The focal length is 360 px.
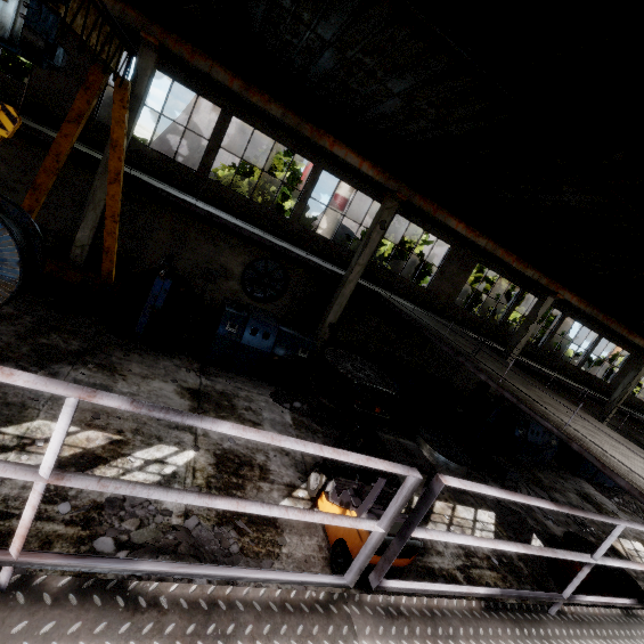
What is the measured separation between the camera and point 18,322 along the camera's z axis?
29.8 feet

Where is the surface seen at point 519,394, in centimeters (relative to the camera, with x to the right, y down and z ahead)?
(460, 169, 838)

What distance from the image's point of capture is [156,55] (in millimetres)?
10539

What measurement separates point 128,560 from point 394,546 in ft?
3.13

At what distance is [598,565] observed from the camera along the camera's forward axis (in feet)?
31.8

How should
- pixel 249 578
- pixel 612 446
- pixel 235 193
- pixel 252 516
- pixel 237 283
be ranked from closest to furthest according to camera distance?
1. pixel 249 578
2. pixel 252 516
3. pixel 612 446
4. pixel 235 193
5. pixel 237 283

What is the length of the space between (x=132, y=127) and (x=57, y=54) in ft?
19.1

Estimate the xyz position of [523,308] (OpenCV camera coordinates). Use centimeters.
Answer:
(1549, -108, 2748)

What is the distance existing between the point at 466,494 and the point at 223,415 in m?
8.19

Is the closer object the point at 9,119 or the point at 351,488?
the point at 9,119

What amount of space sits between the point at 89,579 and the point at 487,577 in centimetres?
1011

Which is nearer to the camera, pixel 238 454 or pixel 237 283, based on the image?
pixel 238 454

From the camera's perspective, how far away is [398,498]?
4.43ft

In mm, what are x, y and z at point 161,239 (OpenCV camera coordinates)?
(-6572, -3389, 15128)

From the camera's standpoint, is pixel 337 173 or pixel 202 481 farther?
pixel 337 173

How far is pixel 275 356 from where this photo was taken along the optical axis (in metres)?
12.1

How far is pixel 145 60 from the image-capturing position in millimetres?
10520

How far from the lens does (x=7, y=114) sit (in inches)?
220

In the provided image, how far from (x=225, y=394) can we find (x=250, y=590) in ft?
31.0

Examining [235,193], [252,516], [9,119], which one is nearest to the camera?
[9,119]

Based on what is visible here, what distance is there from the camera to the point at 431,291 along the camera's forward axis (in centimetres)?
1932

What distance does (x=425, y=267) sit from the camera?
26206 millimetres

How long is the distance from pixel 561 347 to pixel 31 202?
3904 centimetres
